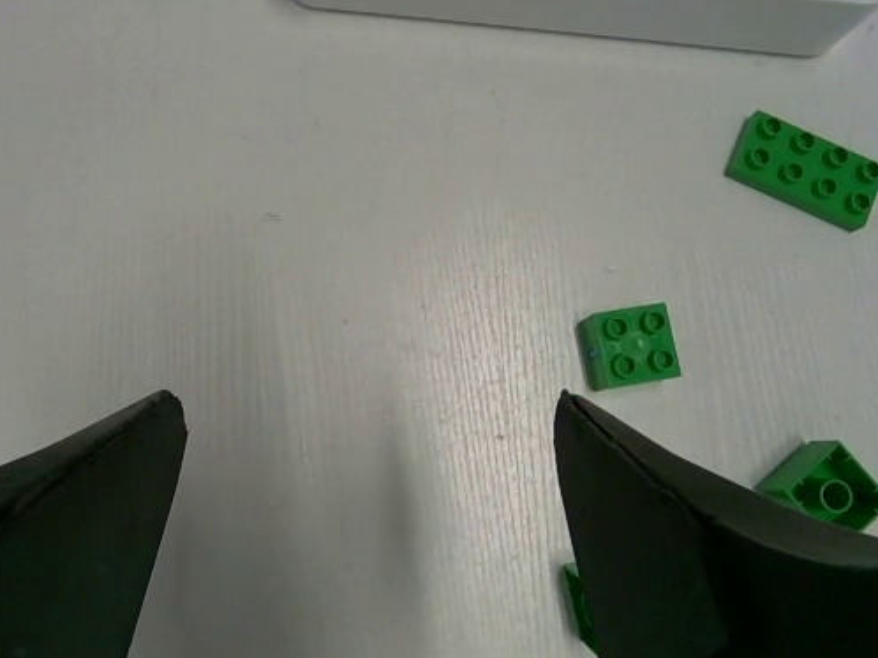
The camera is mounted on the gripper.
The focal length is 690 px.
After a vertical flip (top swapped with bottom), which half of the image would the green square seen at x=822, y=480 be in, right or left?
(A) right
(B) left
A
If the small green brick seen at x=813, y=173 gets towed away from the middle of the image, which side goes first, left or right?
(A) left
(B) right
B
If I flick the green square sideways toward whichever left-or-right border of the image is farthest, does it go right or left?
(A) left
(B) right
A
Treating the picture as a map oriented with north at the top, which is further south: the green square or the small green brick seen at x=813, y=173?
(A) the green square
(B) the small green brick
A
